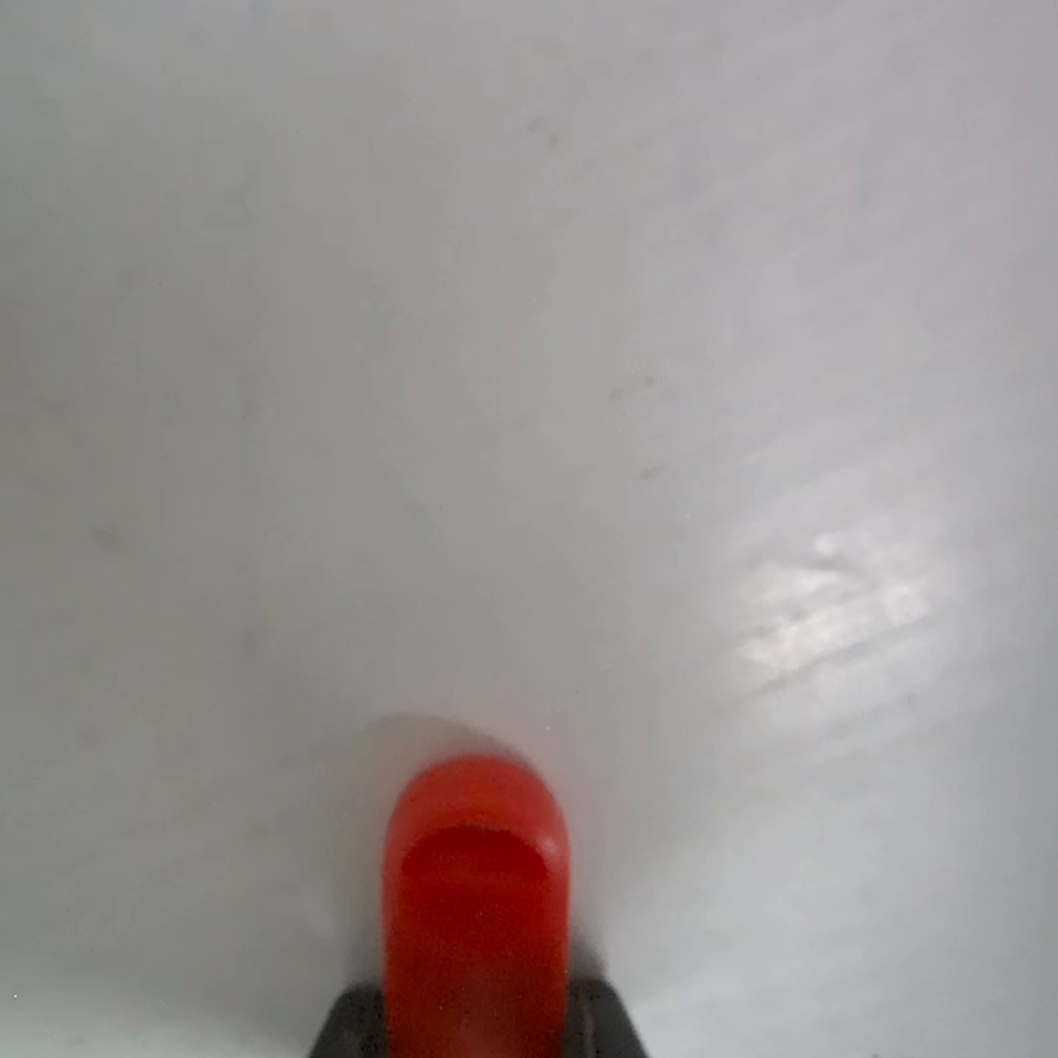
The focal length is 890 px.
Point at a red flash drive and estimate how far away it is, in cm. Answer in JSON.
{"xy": [478, 844], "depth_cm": 7.8}
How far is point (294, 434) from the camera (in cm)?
6.9
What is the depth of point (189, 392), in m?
0.068
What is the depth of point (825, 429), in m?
0.067
